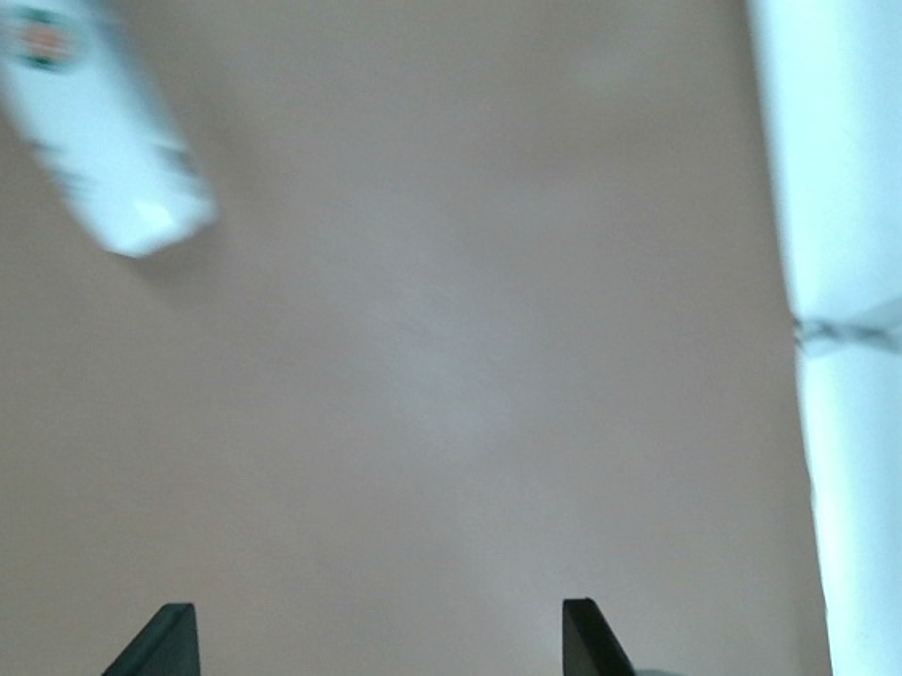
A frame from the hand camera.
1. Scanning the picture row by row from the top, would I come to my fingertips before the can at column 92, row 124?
No.
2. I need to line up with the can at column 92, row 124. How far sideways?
Just about 17.6 centimeters to the left.
